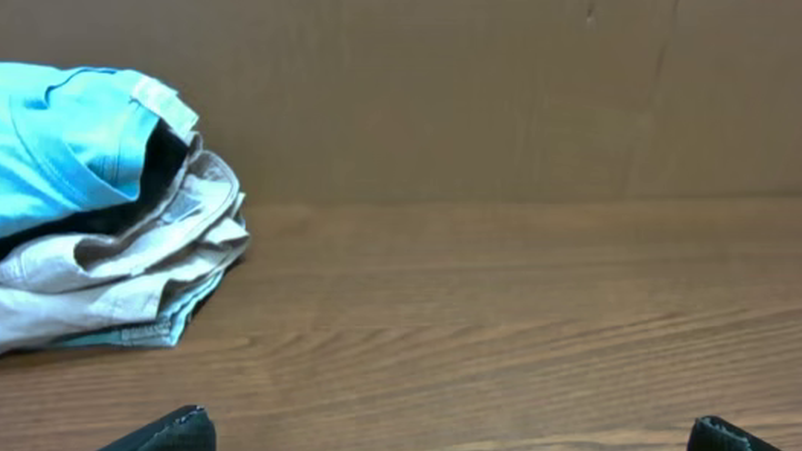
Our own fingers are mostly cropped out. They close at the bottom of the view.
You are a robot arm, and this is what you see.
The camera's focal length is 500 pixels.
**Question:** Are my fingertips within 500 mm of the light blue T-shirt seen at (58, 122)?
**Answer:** yep

